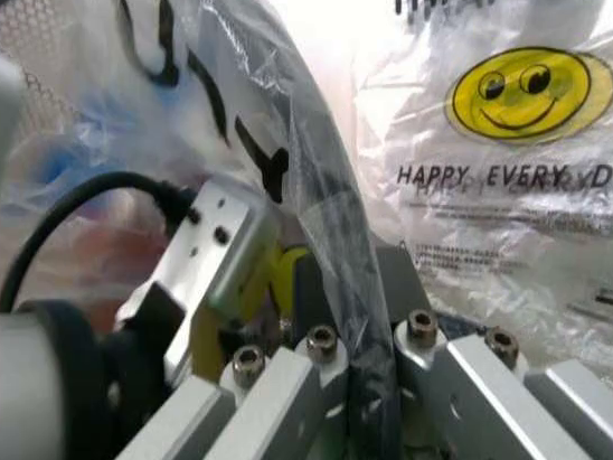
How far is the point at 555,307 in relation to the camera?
0.319 meters

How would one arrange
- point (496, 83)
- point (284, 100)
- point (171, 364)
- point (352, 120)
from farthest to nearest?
point (352, 120)
point (496, 83)
point (171, 364)
point (284, 100)

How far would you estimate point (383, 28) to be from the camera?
1.273 ft

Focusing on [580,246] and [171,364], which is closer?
[171,364]

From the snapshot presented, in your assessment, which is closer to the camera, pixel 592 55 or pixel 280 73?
pixel 280 73

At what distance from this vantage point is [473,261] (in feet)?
1.186

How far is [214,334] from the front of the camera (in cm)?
15.9

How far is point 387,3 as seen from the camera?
0.382 metres

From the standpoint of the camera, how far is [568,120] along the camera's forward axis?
0.997 feet

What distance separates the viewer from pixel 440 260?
37.8 cm

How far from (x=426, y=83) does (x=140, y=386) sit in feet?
1.113

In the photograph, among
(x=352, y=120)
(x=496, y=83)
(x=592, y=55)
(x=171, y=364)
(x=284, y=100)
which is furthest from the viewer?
(x=352, y=120)

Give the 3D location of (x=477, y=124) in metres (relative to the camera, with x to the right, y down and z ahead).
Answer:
(0.164, -0.076, 0.352)

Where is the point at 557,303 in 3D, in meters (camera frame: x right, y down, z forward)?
(0.221, 0.049, 0.318)

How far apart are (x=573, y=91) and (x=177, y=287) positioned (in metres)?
0.328

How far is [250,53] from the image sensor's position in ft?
0.323

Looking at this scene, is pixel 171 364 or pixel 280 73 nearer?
pixel 280 73

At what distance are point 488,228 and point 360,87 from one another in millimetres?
176

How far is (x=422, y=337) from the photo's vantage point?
0.090m

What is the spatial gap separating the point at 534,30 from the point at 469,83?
0.193 feet

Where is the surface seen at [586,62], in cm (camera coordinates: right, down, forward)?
(22.5, -10.1, 29.3)

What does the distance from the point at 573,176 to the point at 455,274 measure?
0.119m

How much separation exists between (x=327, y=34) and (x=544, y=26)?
23.9 centimetres
